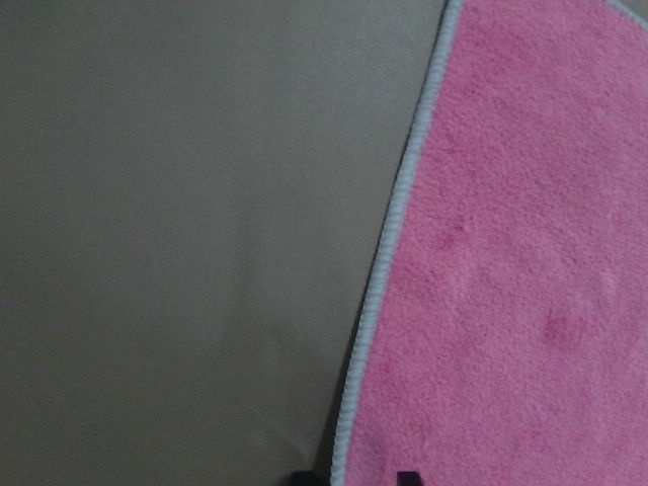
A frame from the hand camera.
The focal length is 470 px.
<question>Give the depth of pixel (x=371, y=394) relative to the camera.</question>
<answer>about 16.6 centimeters</answer>
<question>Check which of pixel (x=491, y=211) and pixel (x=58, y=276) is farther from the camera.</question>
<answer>pixel (x=491, y=211)</answer>
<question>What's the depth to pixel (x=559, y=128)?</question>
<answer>about 20.0 centimeters</answer>
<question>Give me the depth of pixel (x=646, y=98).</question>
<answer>about 21.9 centimeters</answer>
